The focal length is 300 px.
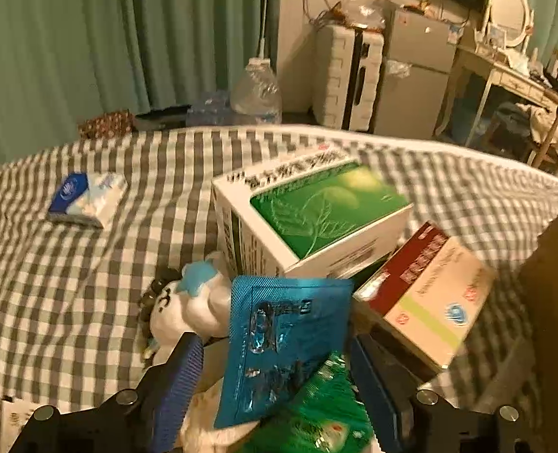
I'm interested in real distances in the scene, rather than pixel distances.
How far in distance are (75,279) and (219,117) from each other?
4.255 feet

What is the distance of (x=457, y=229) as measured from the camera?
25.5 cm

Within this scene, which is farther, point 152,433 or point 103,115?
point 103,115

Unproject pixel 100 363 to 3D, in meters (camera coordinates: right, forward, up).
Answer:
(-0.121, 0.161, -0.089)

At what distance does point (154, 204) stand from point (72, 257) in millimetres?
90

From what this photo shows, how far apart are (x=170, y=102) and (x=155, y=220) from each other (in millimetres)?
1841

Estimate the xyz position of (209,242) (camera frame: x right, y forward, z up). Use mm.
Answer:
(-55, 233, -12)

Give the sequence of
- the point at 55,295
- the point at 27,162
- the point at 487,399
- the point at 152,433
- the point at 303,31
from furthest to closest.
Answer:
the point at 303,31 → the point at 27,162 → the point at 55,295 → the point at 487,399 → the point at 152,433

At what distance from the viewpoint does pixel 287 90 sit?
172.1 cm

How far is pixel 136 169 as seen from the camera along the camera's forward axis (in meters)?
0.292

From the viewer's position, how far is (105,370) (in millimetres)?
158

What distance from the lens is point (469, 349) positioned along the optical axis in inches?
6.87

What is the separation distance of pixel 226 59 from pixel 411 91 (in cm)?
106.9

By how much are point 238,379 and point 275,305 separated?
3.3 cm

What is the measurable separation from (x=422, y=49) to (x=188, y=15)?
4.225 feet

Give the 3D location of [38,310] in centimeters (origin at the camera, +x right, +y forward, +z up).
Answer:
(-19.8, 18.1, -6.2)

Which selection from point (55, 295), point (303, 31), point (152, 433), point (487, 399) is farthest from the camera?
point (303, 31)

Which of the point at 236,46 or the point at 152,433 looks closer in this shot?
the point at 152,433

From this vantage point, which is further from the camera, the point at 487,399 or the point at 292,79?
the point at 292,79

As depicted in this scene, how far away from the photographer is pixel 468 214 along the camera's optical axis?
10.58 inches

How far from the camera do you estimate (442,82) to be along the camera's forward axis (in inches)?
51.63

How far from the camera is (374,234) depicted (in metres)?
0.151

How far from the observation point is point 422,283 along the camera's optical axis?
0.172 meters
